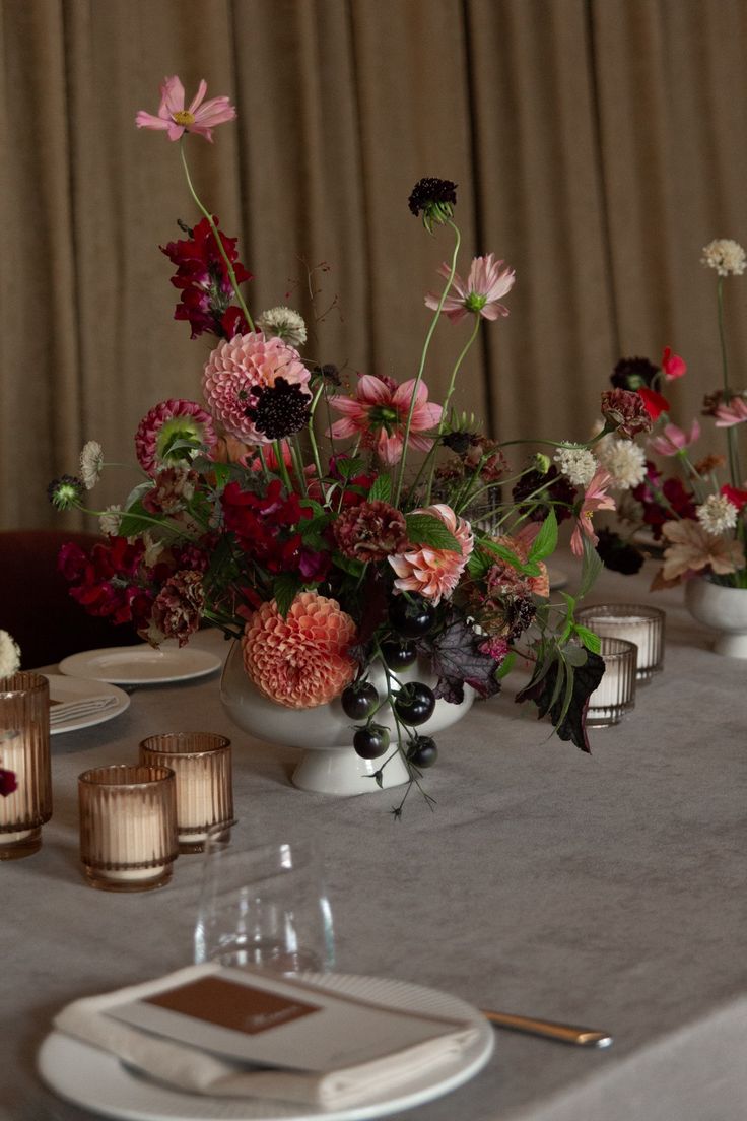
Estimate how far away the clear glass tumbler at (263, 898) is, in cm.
169.0
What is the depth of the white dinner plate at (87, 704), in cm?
239.6
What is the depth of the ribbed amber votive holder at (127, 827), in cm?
186.9
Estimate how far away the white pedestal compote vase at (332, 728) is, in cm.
208.2
